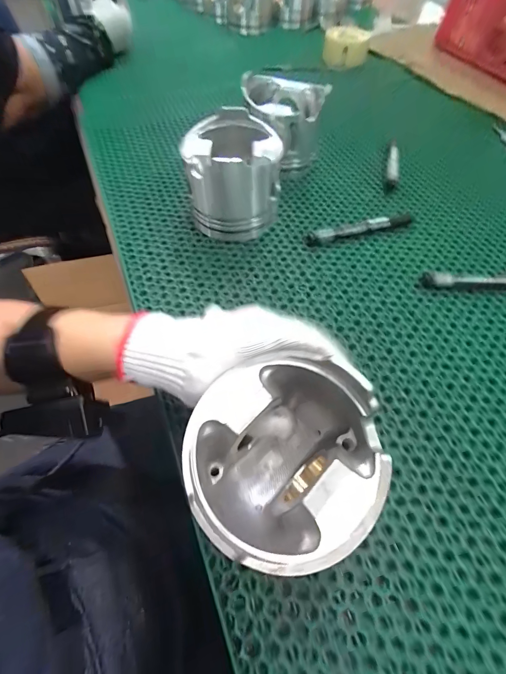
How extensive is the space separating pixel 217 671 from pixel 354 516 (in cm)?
31.5

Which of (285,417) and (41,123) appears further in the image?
(41,123)

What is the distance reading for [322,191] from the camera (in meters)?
0.432

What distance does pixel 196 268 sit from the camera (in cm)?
35.4

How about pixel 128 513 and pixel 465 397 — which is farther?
pixel 128 513

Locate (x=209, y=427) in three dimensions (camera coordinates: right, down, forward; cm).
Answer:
(-2.5, 5.2, 17.5)

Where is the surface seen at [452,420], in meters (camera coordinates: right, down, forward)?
(0.175, 0.073, 0.267)

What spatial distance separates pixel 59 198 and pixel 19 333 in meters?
0.595

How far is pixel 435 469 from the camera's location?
0.246m

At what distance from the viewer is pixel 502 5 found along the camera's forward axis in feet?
1.914

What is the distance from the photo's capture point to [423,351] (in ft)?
0.996

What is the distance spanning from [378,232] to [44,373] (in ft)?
1.274

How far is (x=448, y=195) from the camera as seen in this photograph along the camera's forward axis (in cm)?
43.5

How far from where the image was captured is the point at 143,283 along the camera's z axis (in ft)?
1.120

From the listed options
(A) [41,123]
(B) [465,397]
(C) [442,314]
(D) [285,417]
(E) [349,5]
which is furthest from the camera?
(E) [349,5]

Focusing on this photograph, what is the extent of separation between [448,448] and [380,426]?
0.183 ft

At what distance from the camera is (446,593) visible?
207 mm

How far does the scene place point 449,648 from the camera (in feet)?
0.634

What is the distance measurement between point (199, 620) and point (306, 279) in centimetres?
41.3

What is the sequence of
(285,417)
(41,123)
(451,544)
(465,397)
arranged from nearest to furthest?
(285,417) → (451,544) → (465,397) → (41,123)

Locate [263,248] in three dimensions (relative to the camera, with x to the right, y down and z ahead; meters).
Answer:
(0.013, -0.108, 0.372)

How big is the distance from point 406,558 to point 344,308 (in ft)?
0.719
